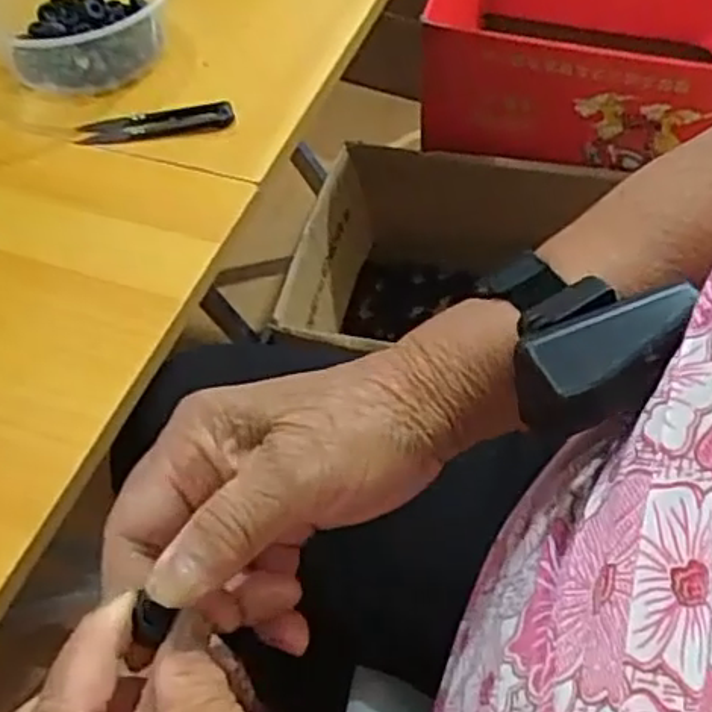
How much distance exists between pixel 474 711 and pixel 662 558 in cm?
11.3

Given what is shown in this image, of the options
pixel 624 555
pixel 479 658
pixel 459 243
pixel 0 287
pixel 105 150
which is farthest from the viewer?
pixel 459 243

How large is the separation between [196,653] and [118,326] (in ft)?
0.826

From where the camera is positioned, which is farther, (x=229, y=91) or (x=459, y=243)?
(x=459, y=243)

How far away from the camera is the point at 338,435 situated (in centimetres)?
27.2

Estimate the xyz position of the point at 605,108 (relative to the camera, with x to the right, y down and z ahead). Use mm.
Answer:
(268, -265, 904)

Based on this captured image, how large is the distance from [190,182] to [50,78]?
138mm

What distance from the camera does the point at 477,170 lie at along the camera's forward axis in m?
0.986

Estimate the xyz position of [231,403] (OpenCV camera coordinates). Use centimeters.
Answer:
(-4.1, 1.6, 28.4)

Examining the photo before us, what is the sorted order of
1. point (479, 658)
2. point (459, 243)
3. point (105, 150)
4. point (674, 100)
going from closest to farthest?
1. point (479, 658)
2. point (105, 150)
3. point (674, 100)
4. point (459, 243)

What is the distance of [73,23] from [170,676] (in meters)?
0.518

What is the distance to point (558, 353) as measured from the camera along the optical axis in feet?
0.865

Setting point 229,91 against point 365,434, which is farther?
point 229,91

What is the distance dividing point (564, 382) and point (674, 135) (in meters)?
0.736

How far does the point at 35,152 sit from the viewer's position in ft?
1.864

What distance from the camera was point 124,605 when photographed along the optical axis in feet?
0.865

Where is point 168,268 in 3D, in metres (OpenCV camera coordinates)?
(-0.108, -0.050, 0.502)

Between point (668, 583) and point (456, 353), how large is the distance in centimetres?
11.1

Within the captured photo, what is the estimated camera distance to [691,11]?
43.24 inches

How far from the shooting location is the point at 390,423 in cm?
28.2

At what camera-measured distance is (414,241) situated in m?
1.062

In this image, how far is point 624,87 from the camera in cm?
87.9

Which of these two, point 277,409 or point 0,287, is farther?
point 0,287
